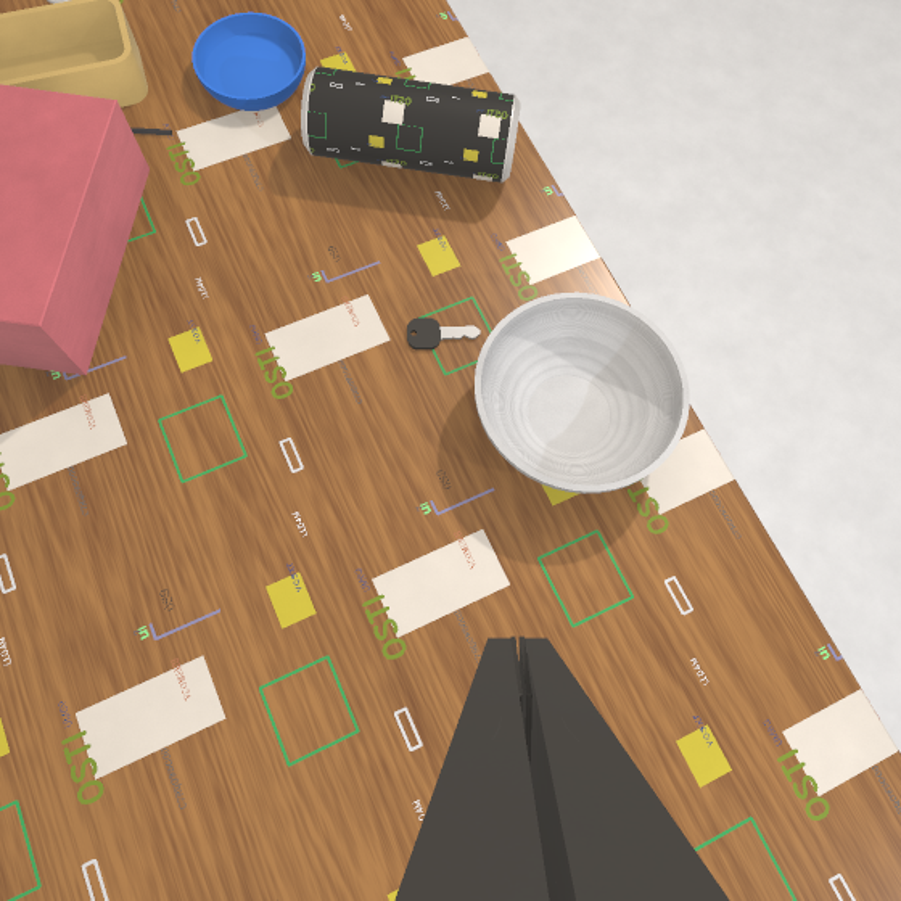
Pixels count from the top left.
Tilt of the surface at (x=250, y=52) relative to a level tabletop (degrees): 0
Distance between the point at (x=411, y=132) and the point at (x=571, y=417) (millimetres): 201
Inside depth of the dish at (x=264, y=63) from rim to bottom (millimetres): 13
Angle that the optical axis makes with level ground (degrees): 71
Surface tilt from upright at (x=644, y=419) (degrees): 49
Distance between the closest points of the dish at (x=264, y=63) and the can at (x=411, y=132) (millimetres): 21
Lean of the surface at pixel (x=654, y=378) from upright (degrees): 38
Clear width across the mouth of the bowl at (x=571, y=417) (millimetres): 113
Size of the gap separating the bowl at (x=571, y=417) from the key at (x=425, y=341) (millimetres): 29
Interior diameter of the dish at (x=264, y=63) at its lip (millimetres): 72
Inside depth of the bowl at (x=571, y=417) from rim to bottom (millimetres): 38
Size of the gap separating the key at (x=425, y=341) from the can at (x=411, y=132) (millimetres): 99
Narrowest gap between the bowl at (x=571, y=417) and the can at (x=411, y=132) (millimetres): 99
